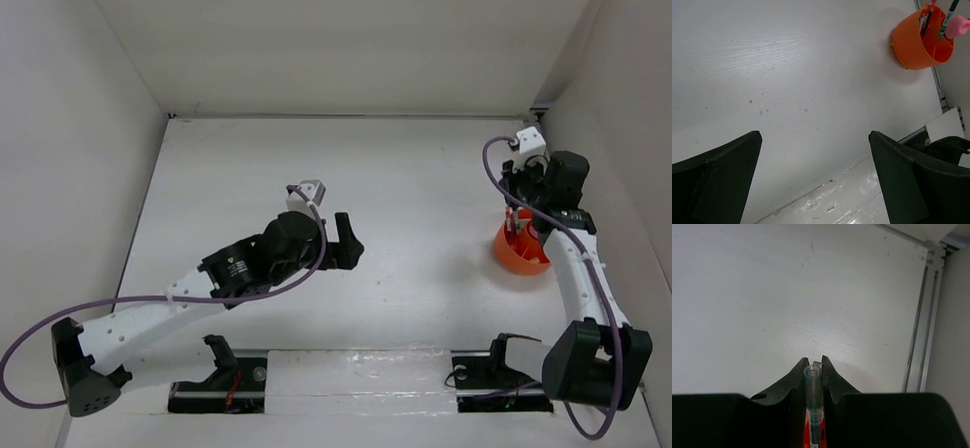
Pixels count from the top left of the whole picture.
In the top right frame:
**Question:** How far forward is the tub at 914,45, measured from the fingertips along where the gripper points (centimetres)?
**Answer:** 32 cm along the approach axis.

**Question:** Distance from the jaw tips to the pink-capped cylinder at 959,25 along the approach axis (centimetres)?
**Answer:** About 32 cm along the axis.

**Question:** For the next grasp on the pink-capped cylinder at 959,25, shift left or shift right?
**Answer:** I'd say right.

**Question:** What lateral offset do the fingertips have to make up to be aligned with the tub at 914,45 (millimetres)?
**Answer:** It's 229 mm right.

